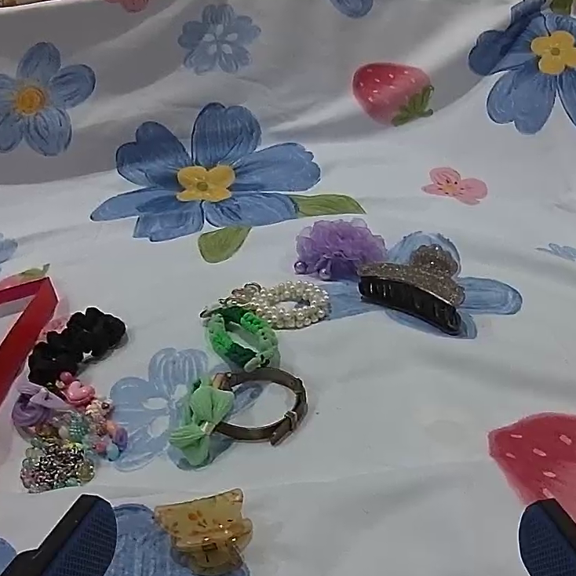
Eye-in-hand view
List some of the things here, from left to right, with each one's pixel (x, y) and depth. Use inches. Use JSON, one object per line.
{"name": "purple scrunchie", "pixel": [34, 404], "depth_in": 11.6}
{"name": "black scrunchie", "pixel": [88, 336], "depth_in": 13.6}
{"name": "green bow hair tie", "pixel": [207, 406], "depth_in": 10.5}
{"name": "glittery hair clip", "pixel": [209, 534], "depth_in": 7.9}
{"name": "colorful beaded hair tie", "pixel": [210, 400], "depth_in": 10.6}
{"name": "green beaded bracelet", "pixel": [220, 320], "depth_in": 14.1}
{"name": "brown bracelet", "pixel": [276, 432], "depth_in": 10.8}
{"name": "pearl bracelet", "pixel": [292, 304], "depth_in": 15.3}
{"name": "purple scrunchie", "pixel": [336, 249], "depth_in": 15.9}
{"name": "glittery hair clip", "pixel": [426, 288], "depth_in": 13.5}

